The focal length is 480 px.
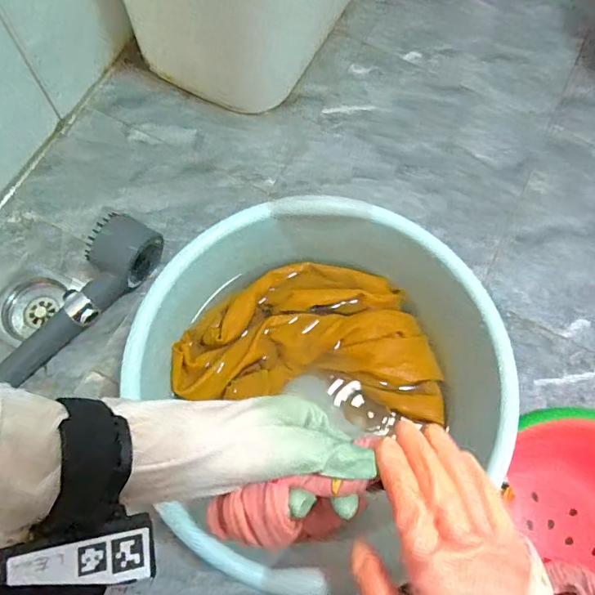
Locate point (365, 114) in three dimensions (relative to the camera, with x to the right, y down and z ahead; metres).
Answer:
(0.097, -0.259, 0.683)

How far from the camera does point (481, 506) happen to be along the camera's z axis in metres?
0.296

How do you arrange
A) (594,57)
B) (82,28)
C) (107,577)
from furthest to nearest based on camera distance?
(594,57)
(82,28)
(107,577)

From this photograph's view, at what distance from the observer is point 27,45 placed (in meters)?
0.534

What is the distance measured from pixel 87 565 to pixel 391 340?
34.8cm

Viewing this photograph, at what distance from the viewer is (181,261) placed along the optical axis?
0.442 metres

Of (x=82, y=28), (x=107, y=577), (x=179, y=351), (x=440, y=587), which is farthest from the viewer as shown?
(x=82, y=28)

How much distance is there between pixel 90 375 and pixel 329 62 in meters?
0.537

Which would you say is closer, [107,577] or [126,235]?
[107,577]

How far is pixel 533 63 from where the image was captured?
2.379 ft

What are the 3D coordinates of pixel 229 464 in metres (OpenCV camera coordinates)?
(-0.040, 0.097, 0.280)

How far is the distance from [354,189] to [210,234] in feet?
0.863

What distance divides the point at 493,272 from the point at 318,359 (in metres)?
0.273

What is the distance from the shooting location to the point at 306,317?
515 millimetres

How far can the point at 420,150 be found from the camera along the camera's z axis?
658 millimetres

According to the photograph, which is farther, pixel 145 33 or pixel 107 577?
pixel 145 33

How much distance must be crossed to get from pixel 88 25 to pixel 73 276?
1.022 feet

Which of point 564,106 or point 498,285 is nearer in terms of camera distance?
point 498,285

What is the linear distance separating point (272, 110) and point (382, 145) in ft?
0.535

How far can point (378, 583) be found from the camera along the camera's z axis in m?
0.300

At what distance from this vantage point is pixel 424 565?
0.267m

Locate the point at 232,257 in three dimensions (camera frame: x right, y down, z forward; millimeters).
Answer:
(-64, -39, 477)

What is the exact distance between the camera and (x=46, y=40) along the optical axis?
0.555 meters
